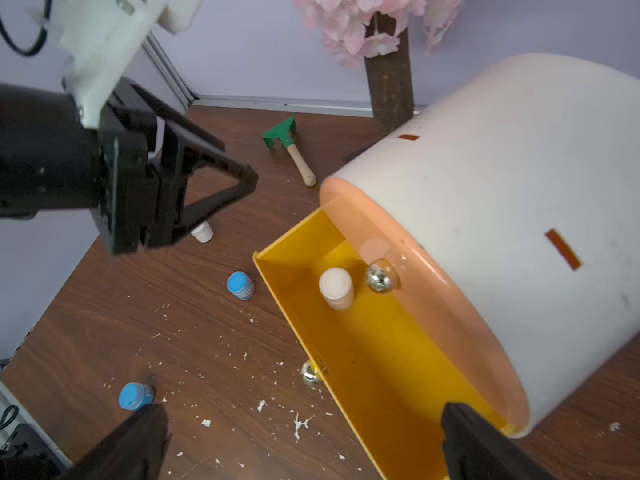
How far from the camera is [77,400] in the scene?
0.460 meters

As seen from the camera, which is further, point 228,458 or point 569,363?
point 228,458

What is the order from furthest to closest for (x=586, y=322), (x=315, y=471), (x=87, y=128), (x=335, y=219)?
(x=315, y=471)
(x=335, y=219)
(x=586, y=322)
(x=87, y=128)

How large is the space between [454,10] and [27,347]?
85.8cm

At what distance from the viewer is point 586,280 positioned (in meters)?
0.171

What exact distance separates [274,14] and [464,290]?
55.9cm

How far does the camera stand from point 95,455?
69 mm

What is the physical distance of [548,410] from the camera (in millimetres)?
181

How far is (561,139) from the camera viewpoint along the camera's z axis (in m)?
0.188

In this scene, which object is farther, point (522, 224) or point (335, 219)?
point (335, 219)

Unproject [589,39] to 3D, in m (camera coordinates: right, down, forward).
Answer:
(0.336, -0.236, 0.422)

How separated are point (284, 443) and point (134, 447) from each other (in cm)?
34.9

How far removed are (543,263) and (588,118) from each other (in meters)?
0.088

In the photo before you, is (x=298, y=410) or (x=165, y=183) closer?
(x=165, y=183)

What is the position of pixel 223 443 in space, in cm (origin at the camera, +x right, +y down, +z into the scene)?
(-13.0, 25.5, 38.1)

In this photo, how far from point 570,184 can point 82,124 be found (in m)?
0.263

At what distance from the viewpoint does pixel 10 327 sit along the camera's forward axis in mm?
583

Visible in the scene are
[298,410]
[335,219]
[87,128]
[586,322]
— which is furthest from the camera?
[298,410]

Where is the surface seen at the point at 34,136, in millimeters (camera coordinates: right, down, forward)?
(-136, -46, 130)

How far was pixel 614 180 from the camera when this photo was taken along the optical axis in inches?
7.02

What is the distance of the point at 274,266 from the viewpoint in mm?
320

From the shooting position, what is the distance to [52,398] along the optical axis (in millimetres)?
472

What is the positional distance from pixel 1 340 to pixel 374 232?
33.35 inches
